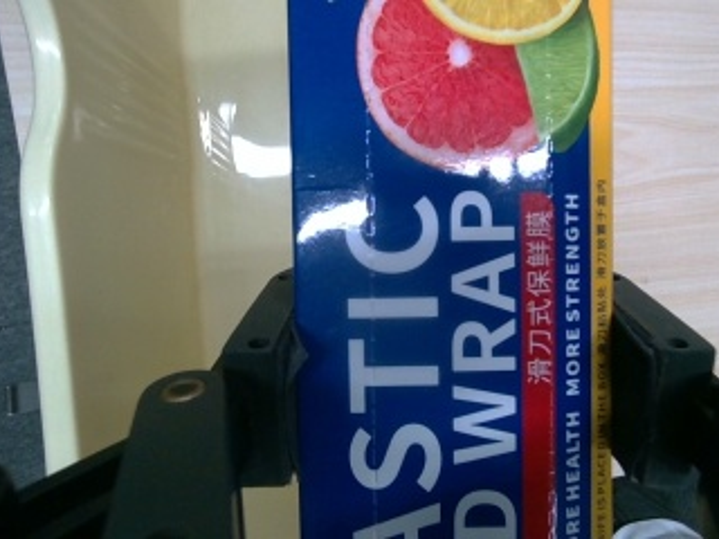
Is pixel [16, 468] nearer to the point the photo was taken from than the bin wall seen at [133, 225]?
no
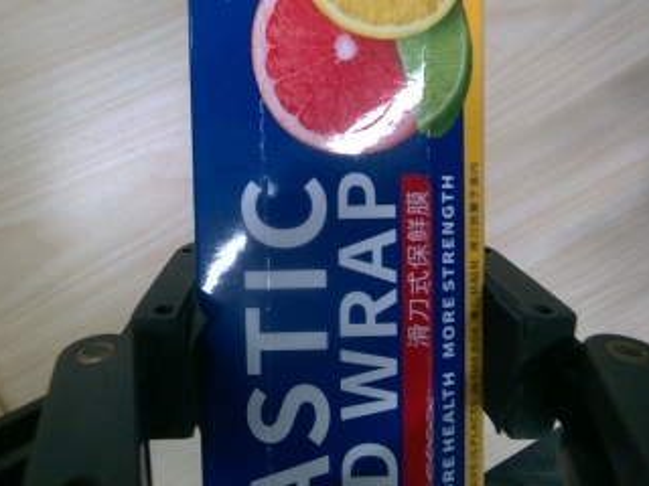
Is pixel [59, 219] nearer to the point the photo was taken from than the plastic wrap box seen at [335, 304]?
no
